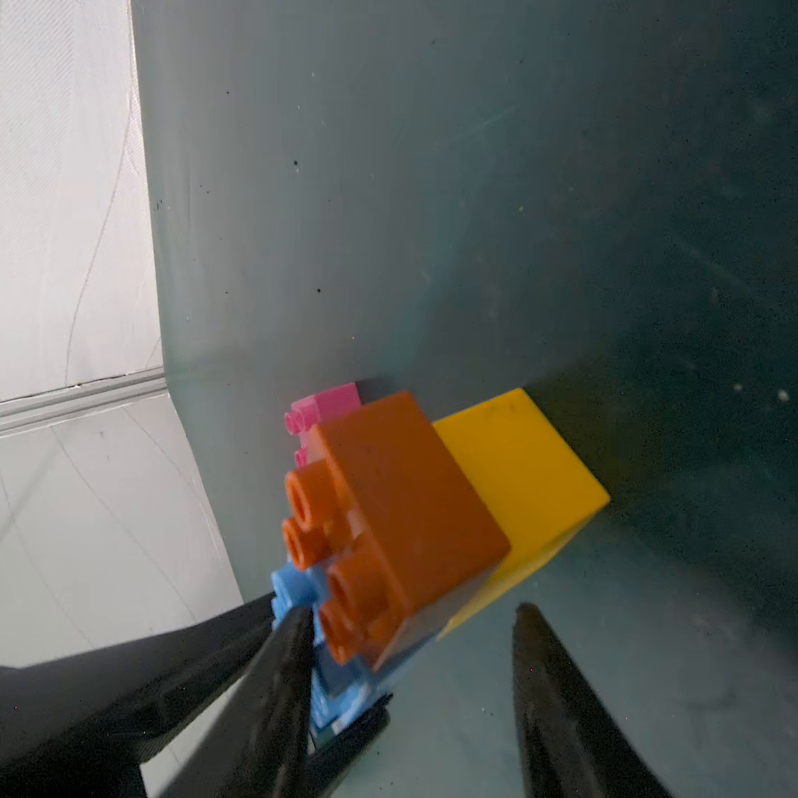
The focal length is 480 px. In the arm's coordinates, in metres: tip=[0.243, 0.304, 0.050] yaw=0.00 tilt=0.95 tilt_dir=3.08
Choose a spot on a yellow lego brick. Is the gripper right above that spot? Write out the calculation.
Yellow lego brick: pixel (539, 491)
Where the gripper would land: (403, 637)
Error right in the image ≈ 0.004 m
Error up in the image ≈ 0.021 m
Image right, in the arm's axes = (cos(yaw), sin(yaw)) = (cos(0.00), sin(0.00)) = (1.000, 0.000)
Image up, in the arm's axes = (-sin(yaw), cos(yaw)) = (0.000, 1.000)
Move = error right × image right + error up × image up = 0.004 × (1.000, 0.000) + 0.021 × (0.000, 1.000) = (0.004, 0.021) m
New position = tip + move = (0.243, 0.304) + (0.004, 0.021) = (0.247, 0.325) m
Length of the move = √(0.004² + 0.021²) = 0.021 m
Lined up (within 0.02 m)? 0.021 ≥ 0.02, so no
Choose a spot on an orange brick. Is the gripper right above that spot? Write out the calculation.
Orange brick: pixel (392, 515)
Where the gripper would land: (403, 637)
Error right in the image ≈ 0.001 m
Error up in the image ≈ 0.031 m
Image right, in the arm's axes = (cos(yaw), sin(yaw)) = (cos(0.00), sin(0.00)) = (1.000, 0.000)
Image up, in the arm's axes = (-sin(yaw), cos(yaw)) = (0.000, 1.000)
Move = error right × image right + error up × image up = 0.001 × (1.000, 0.000) + 0.031 × (0.000, 1.000) = (0.001, 0.031) m
New position = tip + move = (0.243, 0.304) + (0.001, 0.031) = (0.244, 0.335) m
Length of the move = √(0.001² + 0.031²) = 0.031 m
Lined up (within 0.02 m)? 0.031 ≥ 0.02, so no
